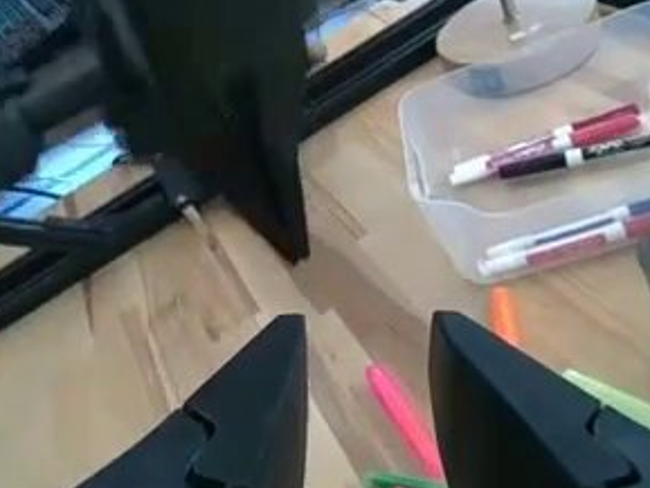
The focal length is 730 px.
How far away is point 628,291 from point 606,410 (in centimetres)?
38.1

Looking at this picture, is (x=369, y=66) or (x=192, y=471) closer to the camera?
(x=192, y=471)

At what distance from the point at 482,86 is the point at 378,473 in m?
0.352

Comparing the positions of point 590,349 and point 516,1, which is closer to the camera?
point 590,349

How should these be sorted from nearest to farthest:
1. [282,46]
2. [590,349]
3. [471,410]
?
[471,410], [282,46], [590,349]

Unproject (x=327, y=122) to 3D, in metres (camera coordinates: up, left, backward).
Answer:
(0.118, -0.002, -0.703)

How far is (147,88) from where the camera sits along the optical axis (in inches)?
8.80

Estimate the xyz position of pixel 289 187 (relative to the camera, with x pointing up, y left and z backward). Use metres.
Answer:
(0.020, 0.013, -0.260)

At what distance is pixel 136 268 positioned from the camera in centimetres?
65.6

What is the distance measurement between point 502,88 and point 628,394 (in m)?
0.310

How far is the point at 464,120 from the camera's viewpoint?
61.4 cm

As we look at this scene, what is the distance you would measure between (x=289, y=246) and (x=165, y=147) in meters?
0.062

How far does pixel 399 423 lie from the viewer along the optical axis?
0.418 meters

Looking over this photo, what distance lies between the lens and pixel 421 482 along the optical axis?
1.268 feet

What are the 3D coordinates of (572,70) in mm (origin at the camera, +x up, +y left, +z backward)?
(144, -204, -601)

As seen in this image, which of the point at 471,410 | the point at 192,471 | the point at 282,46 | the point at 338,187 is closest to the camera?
the point at 192,471

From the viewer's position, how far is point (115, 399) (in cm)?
53.6

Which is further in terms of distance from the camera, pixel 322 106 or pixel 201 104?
pixel 322 106

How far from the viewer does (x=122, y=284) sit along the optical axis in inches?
25.44

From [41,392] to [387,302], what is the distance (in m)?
0.292

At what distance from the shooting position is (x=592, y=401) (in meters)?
0.075

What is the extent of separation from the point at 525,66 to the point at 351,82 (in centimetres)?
18.2

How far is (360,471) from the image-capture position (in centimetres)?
40.9
